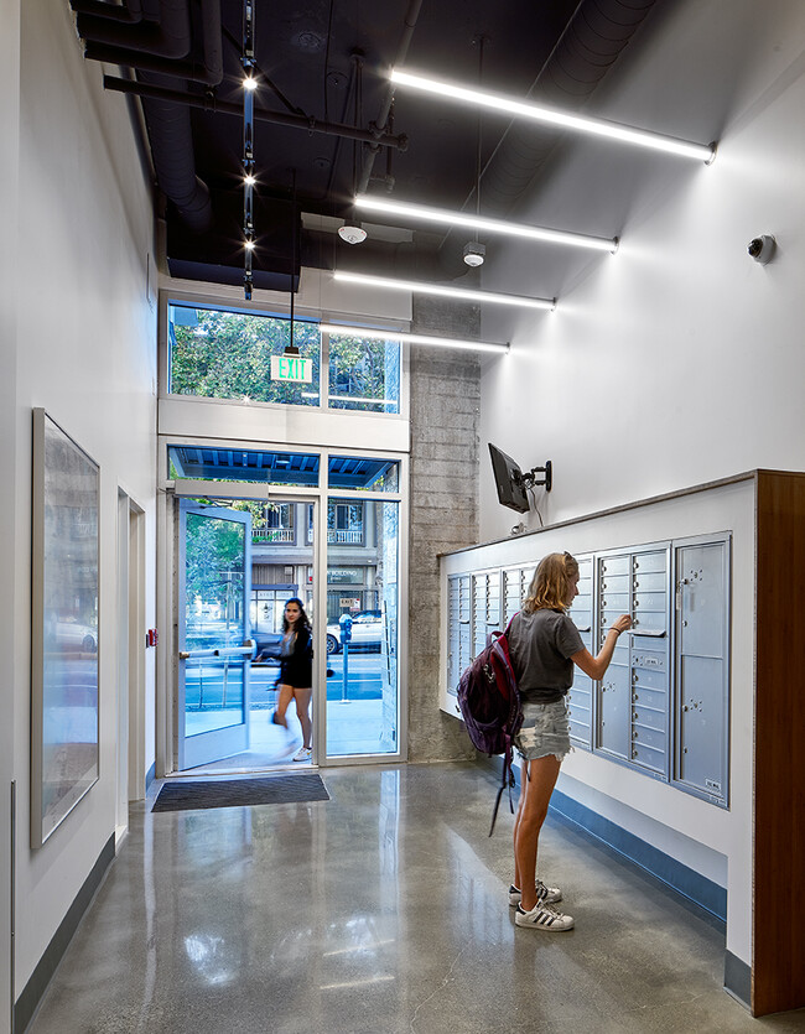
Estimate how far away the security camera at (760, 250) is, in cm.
296.3
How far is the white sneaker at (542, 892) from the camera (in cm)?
315.2
